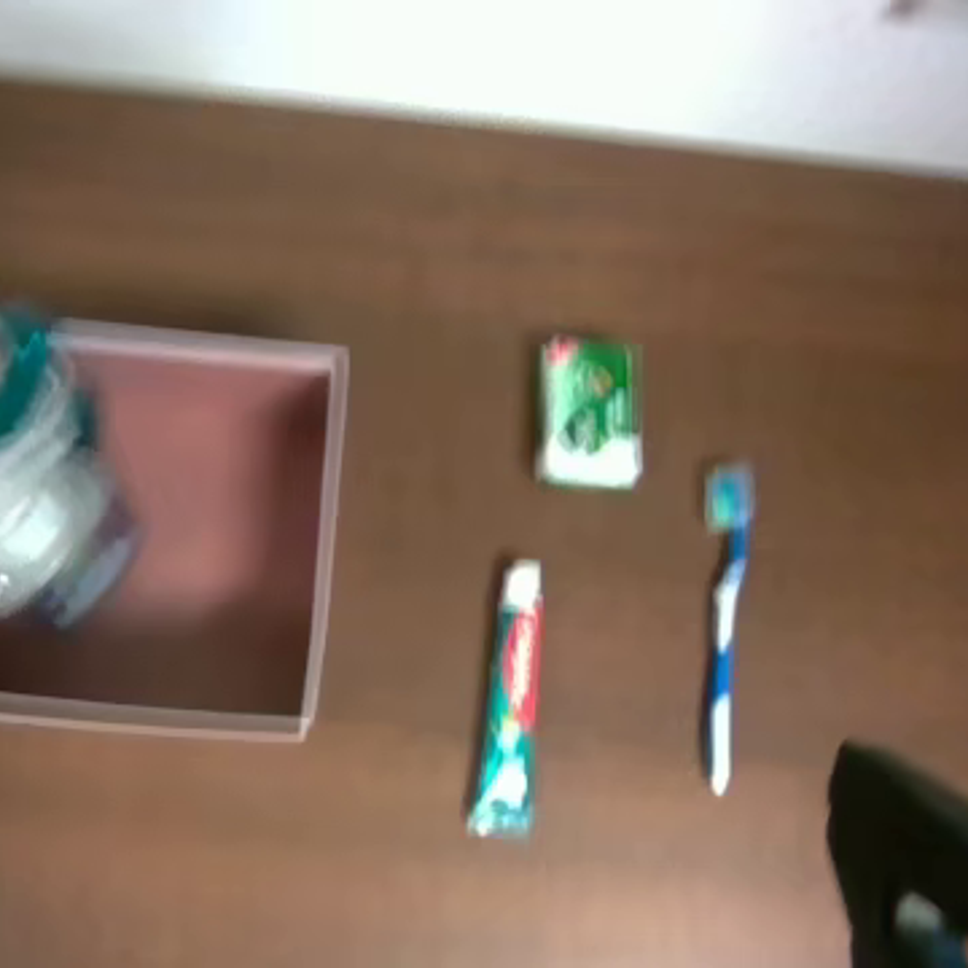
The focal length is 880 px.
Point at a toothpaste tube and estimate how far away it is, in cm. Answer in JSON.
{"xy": [501, 816], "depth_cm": 48.2}
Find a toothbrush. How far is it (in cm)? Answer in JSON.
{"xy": [730, 506], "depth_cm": 53.6}
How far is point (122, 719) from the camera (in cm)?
45.1
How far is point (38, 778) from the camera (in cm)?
47.8
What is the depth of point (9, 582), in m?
0.40
